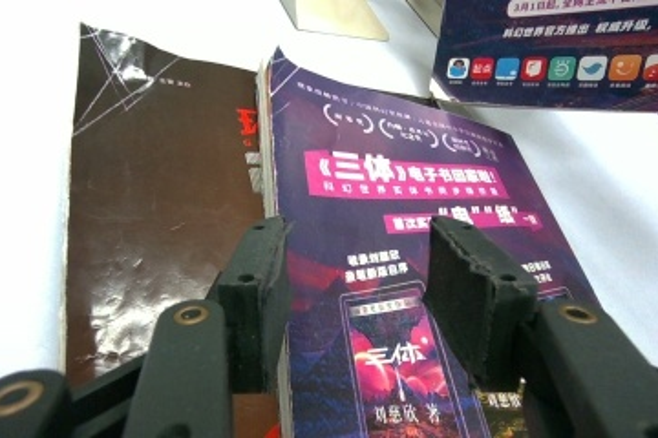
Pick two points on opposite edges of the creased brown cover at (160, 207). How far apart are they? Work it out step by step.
Actual span ~ 6.8 cm
Opposite edges: (69, 204), (261, 211)
Apparent span = sqrt((261 - 69)**2 + (211 - 204)**2) = 192 px
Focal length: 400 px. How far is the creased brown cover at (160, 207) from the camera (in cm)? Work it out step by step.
Depth = focal length * actual span / apparent span = 400 * 6.8 / 192 = 14.2 cm
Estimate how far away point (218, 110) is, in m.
0.185
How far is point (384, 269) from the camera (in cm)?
16.5
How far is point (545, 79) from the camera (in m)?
0.242
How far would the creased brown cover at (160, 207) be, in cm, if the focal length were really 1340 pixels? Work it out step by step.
Depth = focal length * actual span / apparent span = 1340 * 6.8 / 192 = 47.5 cm
